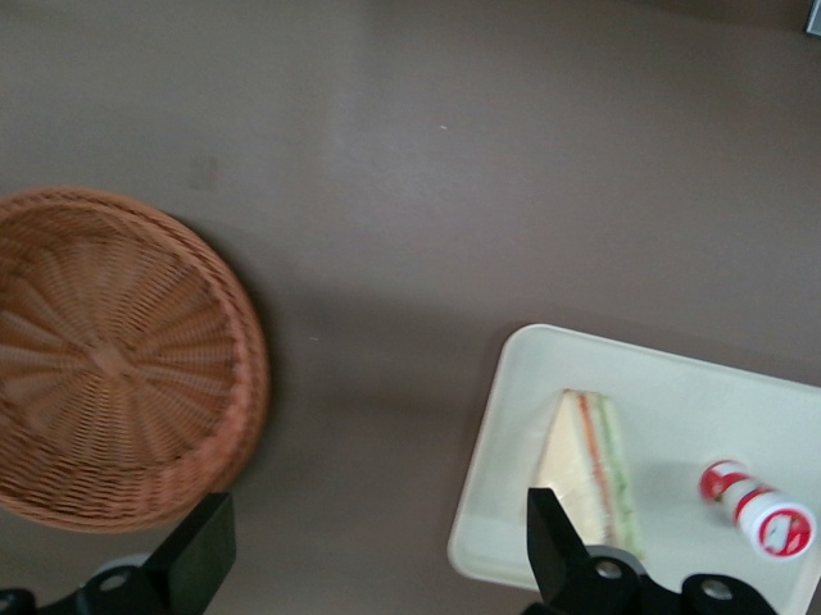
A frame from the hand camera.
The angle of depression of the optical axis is 82°.
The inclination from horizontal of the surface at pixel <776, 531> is 7°.
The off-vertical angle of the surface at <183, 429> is 84°.
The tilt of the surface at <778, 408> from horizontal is 1°.
